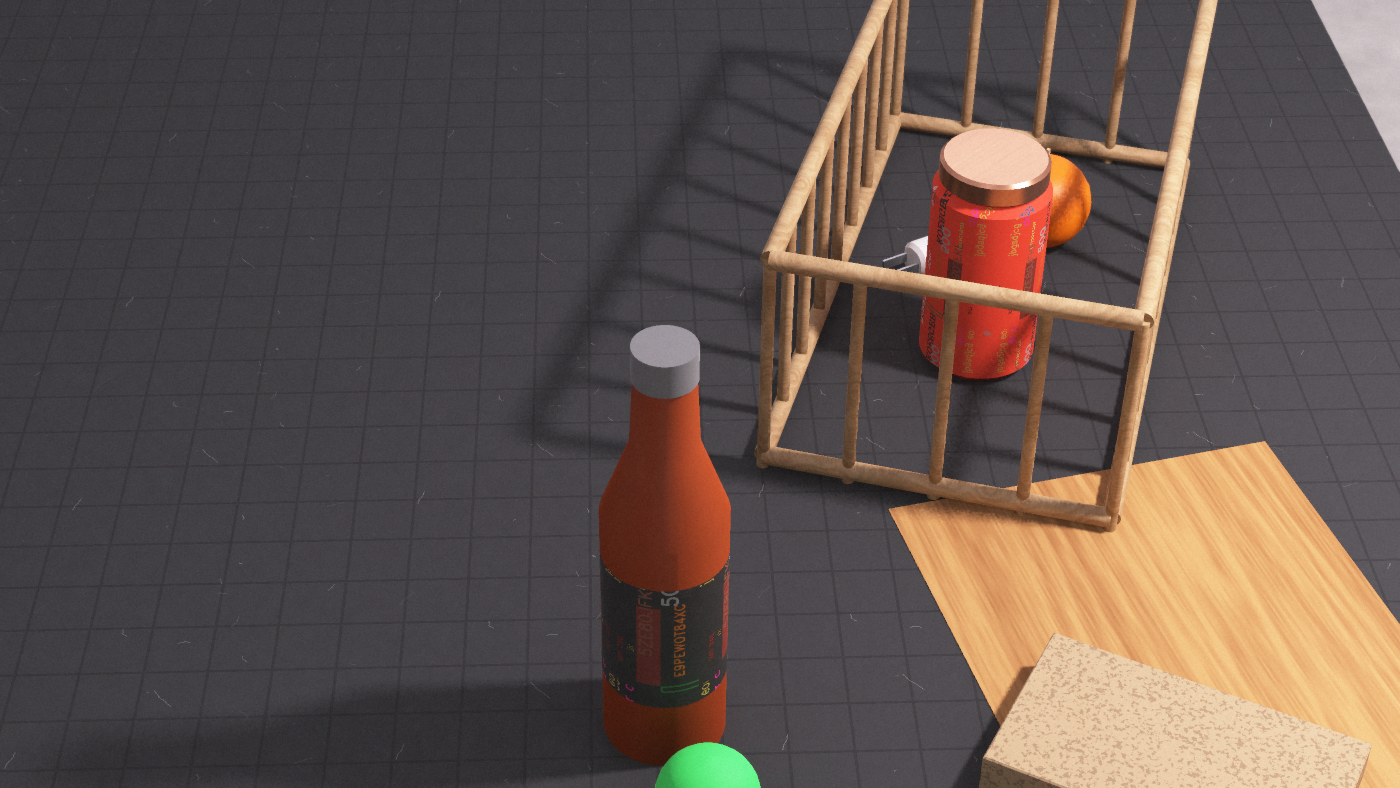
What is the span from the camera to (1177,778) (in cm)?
106.0

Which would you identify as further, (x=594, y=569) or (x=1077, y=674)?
(x=594, y=569)

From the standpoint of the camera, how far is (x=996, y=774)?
3.516 ft

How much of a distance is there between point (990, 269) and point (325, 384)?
1.276 feet

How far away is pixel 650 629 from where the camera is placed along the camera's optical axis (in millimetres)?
1039

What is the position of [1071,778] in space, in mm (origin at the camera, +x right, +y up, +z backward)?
(173, -179, -1060)

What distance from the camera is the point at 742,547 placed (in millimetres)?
1218

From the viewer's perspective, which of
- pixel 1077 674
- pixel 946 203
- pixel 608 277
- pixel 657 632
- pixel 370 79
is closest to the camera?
pixel 657 632

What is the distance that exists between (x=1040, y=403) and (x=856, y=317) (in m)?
0.107

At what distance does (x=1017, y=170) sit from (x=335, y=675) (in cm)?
46.0

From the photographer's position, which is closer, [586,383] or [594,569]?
[594,569]

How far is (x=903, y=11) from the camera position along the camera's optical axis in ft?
4.885

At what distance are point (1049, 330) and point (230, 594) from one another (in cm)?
44.5

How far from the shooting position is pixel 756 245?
1.439m

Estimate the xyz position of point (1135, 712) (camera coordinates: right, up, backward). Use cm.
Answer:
(20.9, -15.3, -109.3)

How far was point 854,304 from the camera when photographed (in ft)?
3.883

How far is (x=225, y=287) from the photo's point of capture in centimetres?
139.8
